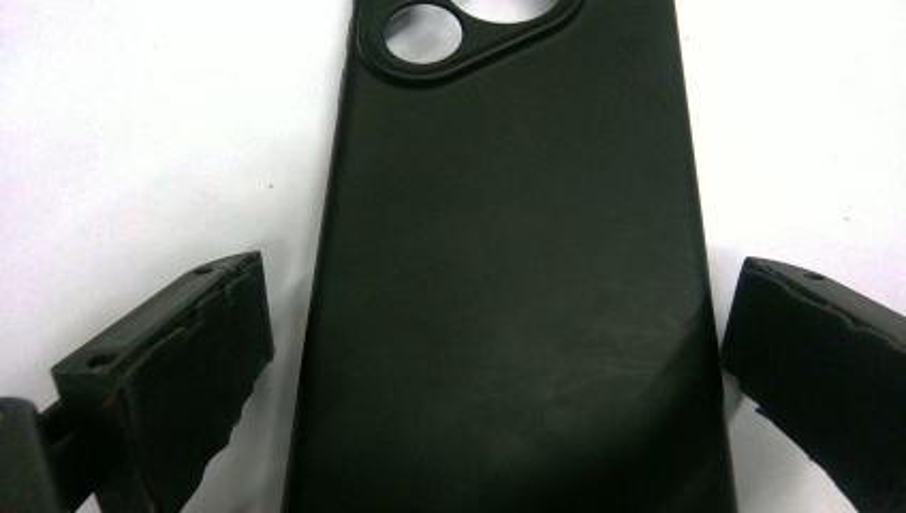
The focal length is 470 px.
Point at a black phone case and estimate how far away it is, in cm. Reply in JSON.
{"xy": [511, 379], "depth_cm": 8.0}
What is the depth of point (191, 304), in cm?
6.6
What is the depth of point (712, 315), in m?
0.08
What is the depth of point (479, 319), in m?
0.08
